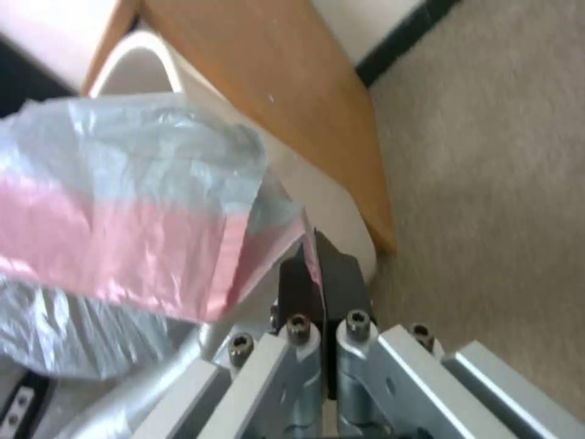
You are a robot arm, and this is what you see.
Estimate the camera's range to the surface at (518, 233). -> About 15.3 in.
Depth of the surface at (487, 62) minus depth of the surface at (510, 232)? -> The surface at (487, 62) is farther by 3.5 in.
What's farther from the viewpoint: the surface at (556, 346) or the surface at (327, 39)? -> The surface at (327, 39), by depth.
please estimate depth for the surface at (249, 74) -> 13.4 in from the camera.
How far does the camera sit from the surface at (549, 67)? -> Somewhere near 16.4 in.
